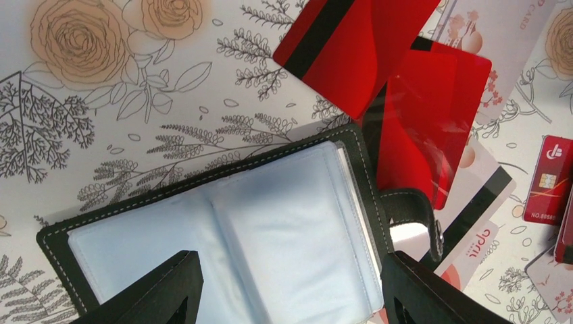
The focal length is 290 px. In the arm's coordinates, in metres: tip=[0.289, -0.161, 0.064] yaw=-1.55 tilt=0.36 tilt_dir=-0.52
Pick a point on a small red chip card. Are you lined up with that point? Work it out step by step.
Small red chip card: pixel (550, 178)
Where the gripper would land: (275, 221)
Offset right in the picture: about 0.171 m
Offset up in the picture: about 0.010 m
Picture right, in the arm's axes = (cos(yaw), sin(yaw)) = (cos(-1.55), sin(-1.55)) = (0.021, -1.000)
Picture up, in the arm's axes = (-sin(yaw), cos(yaw)) = (1.000, 0.021)
Move = offset right * picture right + offset up * picture up = 0.171 * (0.021, -1.000) + 0.010 * (1.000, 0.021) = (0.014, -0.171) m
New position = tip + move = (0.289, -0.161) + (0.014, -0.171) = (0.303, -0.332) m
Length of the move = sqrt(0.014^2 + (-0.171)^2) = 0.172 m
Lined up (within 0.02 m)? 0.172 >= 0.02, so no
